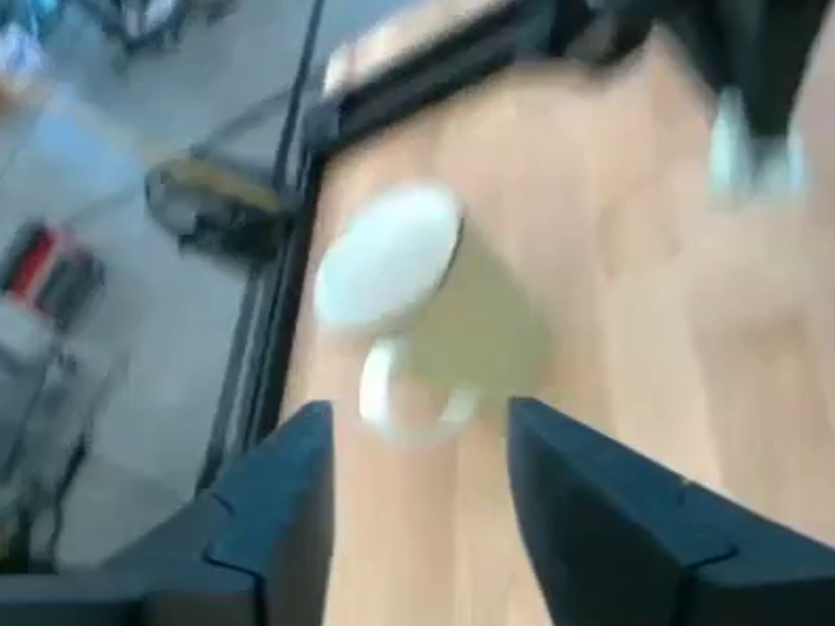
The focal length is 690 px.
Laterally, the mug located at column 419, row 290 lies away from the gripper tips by 0.020 m to the right.
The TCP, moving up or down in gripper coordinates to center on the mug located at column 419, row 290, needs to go 0.049 m down.
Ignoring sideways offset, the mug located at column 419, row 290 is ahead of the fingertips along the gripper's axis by 0.205 m.
